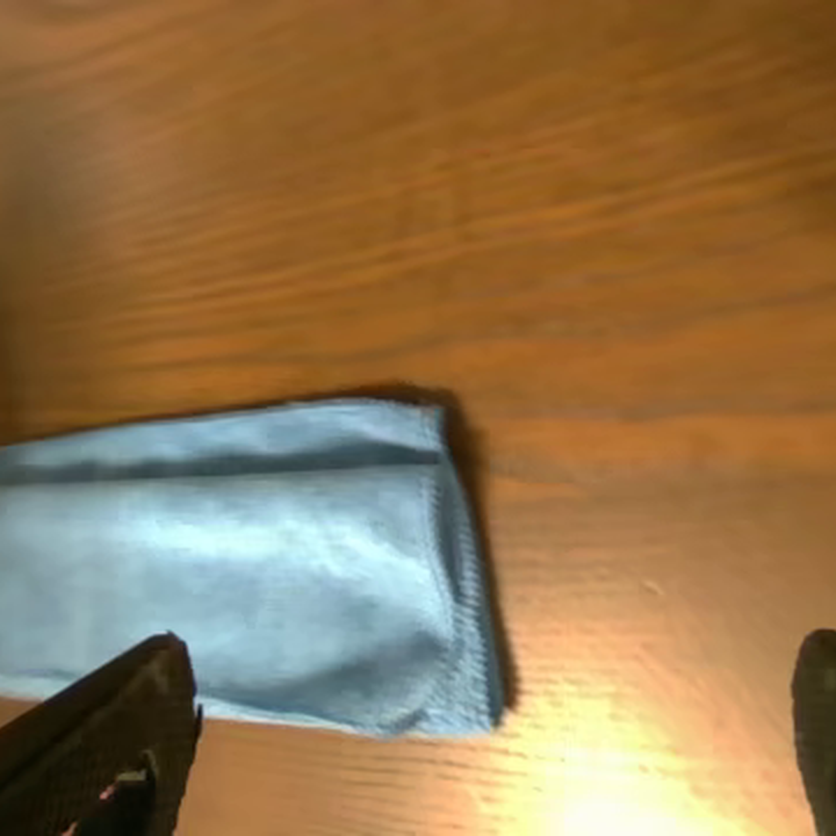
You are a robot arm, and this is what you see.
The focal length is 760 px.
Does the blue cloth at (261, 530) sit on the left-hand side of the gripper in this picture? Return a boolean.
true
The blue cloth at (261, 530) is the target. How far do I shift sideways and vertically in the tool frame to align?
0.085 m to the left, then 0.086 m down
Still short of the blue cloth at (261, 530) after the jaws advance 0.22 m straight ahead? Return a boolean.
false
